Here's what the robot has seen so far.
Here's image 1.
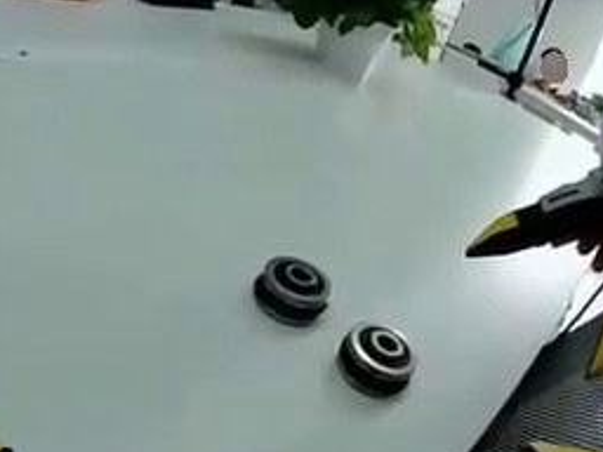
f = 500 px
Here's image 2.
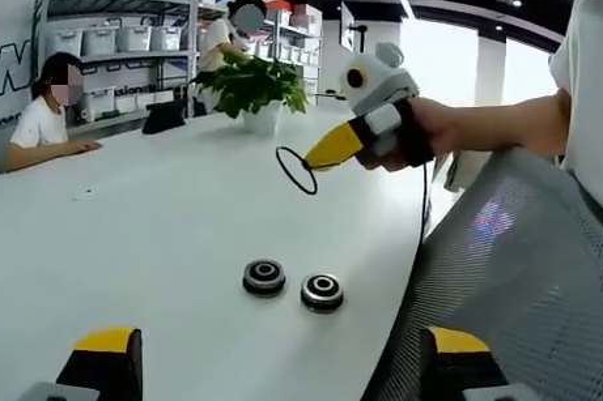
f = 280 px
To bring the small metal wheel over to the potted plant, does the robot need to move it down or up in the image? up
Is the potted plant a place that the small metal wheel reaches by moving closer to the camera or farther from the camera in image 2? farther
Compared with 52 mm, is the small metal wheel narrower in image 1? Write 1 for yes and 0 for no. 1
